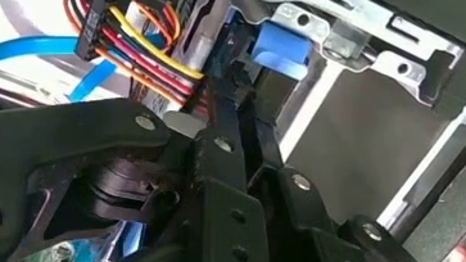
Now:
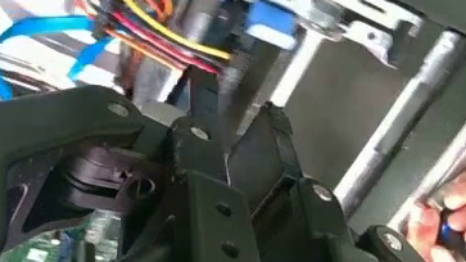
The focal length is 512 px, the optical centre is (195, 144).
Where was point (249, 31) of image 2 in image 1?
[256, 59]
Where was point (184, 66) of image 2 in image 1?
[183, 97]
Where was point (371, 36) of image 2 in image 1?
[402, 68]
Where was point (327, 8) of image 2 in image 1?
[350, 34]
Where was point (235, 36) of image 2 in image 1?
[241, 64]
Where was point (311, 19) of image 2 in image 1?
[330, 47]
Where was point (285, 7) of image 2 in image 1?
[299, 32]
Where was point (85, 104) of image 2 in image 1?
moved
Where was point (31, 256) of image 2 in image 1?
out of view
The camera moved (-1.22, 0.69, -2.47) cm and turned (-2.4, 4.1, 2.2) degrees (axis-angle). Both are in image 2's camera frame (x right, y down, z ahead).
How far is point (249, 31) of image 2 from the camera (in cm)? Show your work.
Match in image 1: (256, 59)
Lens distortion: small
Corrected for the turn = (256, 59) rotated by (2.4, -4.1, -2.2) degrees = (216, 36)
Disparity in x = 216 - 249 = -33 px
Pixels from centre = 216 - 195 = 21 px
Depth = (focal length * move right - pixels from centre * move ahead) / disparity = (512 * (-1.22) - 21 * (-2.47)) / (-33) = (-624.64 - (-51.87)) / (-33) = -572.77 / (-33) = 17.4 cm
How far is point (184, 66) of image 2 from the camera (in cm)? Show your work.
Match in image 1: (183, 97)
Lens distortion: small
Corrected for the turn = (183, 97) rotated by (2.4, -4.1, -2.2) degrees = (144, 76)
Disparity in x = 144 - 184 = -40 px
Pixels from centre = 144 - 195 = -51 px
Depth = (focal length * move right - pixels from centre * move ahead) / disparity = (512 * (-1.22) - (-51) * (-2.47)) / (-40) = (-624.64 - 125.97) / (-40) = -750.61 / (-40) = 18.8 cm
